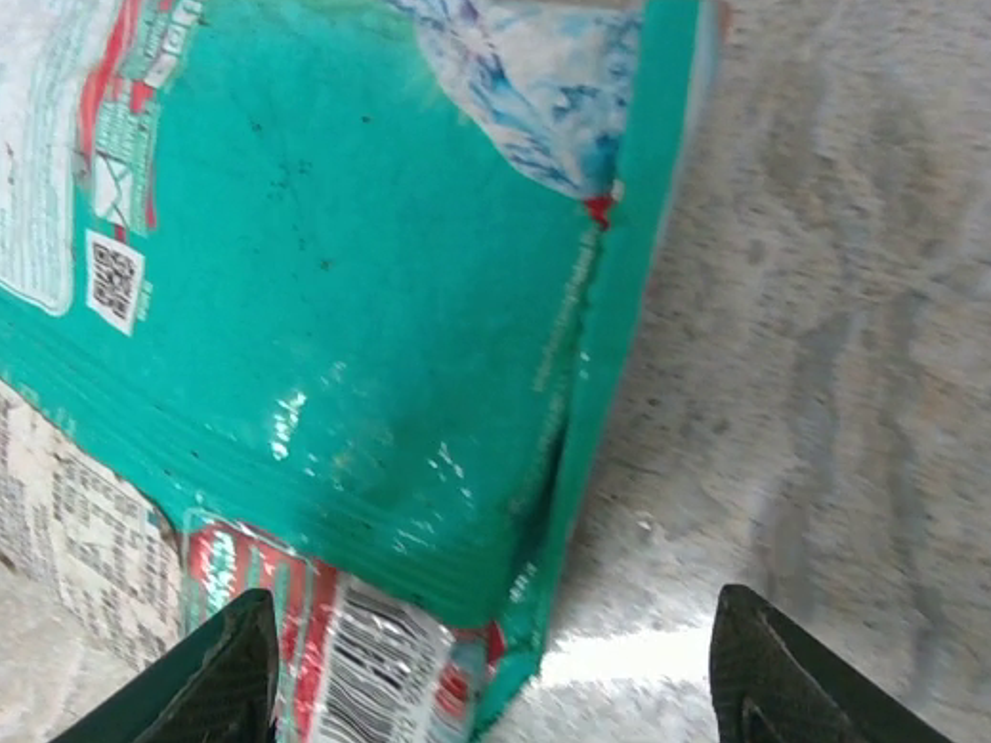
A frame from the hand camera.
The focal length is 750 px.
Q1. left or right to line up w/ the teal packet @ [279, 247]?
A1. left

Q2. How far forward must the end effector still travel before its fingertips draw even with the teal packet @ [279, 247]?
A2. 1.7 centimetres

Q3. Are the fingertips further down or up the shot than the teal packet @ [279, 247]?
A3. down

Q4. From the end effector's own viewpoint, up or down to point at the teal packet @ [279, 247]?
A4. up

